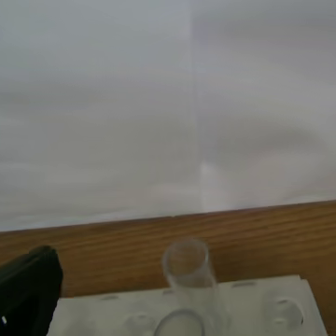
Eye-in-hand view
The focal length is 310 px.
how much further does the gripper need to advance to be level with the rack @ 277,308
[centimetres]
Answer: 1.7 centimetres in the pointing direction.
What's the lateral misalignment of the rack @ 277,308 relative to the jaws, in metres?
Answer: That's 0.031 metres to the right.
